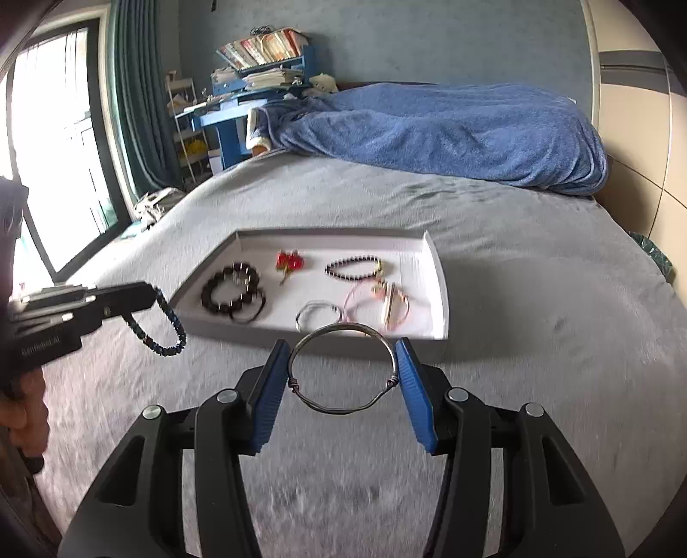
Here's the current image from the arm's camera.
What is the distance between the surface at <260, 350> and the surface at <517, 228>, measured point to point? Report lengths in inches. 19.4 in
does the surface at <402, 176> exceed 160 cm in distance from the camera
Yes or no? no
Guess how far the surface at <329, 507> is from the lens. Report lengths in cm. 13.1 cm
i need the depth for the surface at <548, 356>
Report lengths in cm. 20.6 cm
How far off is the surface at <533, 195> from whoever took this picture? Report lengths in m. 0.602 m
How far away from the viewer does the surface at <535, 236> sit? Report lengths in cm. 40.7 cm
